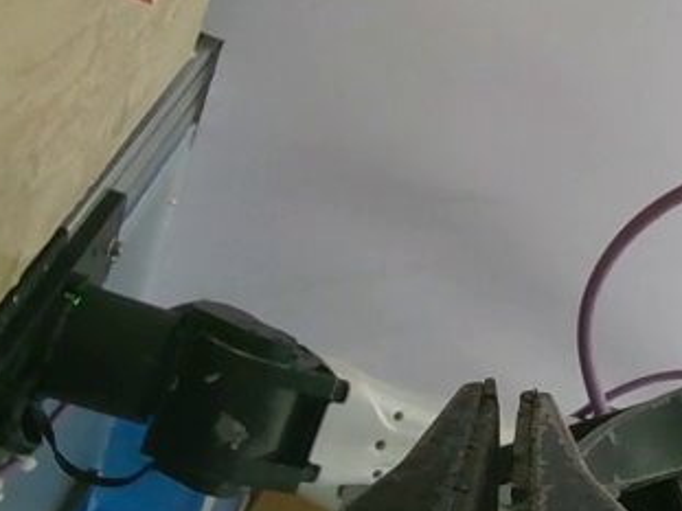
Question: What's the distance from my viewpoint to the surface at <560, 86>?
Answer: 71.8 cm

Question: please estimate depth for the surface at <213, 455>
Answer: 49.9 cm

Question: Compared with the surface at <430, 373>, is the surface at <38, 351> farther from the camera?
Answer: no

